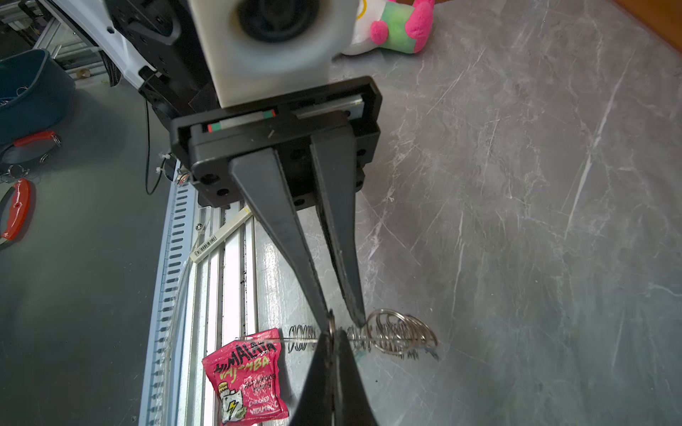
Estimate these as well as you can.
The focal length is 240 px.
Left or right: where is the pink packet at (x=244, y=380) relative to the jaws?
Going by the photo, left.
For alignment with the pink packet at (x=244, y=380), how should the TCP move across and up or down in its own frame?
You'd move 0.093 m to the left and 0.172 m down.
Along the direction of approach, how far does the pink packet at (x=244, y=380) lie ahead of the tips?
Around 0.084 m to go.
